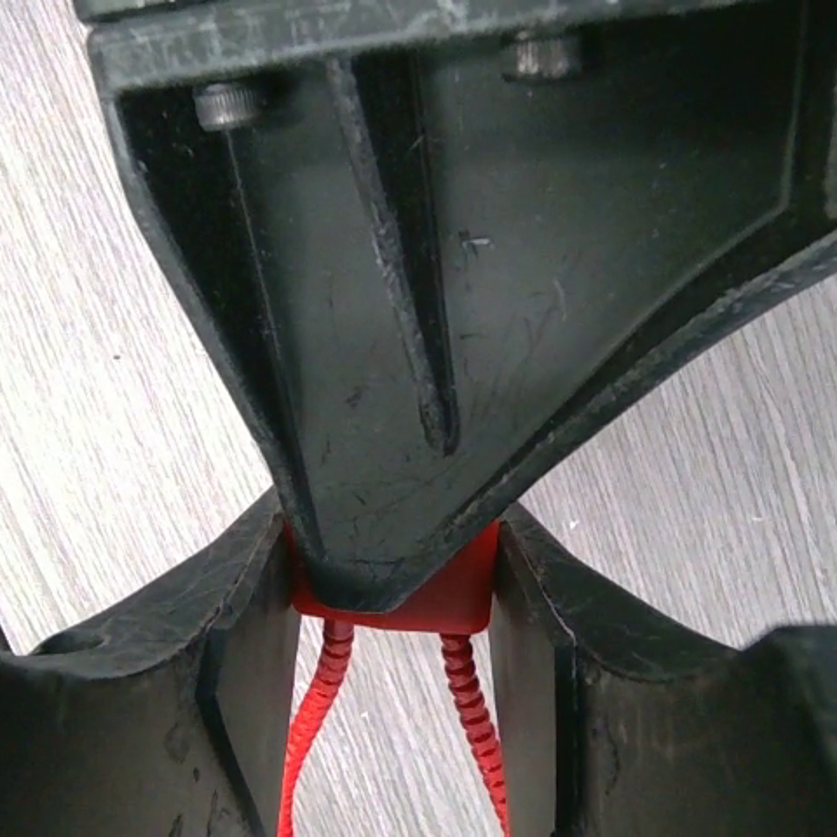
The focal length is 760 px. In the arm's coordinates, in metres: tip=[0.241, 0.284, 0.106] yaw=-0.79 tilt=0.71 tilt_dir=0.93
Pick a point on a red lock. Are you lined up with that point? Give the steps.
Red lock: pixel (449, 593)
Spot straight below the gripper: (396, 506)
Offset right in the image ≈ 0.013 m
Offset up in the image ≈ -0.004 m
Image right, in the arm's axes = (cos(yaw), sin(yaw)) = (cos(-0.79), sin(-0.79)) = (0.704, -0.710)
Image up, in the arm's axes = (-sin(yaw), cos(yaw)) = (0.710, 0.704)
Move = offset right · image right + offset up · image up = 0.013 · (0.704, -0.710) + (-0.004) · (0.710, 0.704) = (0.006, -0.012) m
Goal = tip + move = (0.241, 0.284) + (0.006, -0.012) = (0.247, 0.272) m
Length of the move = √(0.006² + (-0.012)²) = 0.013 m
Lined up (within 0.02 m)? 0.013 < 0.02, so yes
